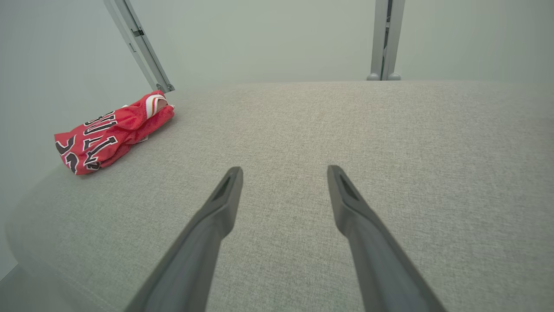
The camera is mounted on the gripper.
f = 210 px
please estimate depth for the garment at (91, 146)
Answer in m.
0.337 m.

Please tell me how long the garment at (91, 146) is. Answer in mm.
201 mm.

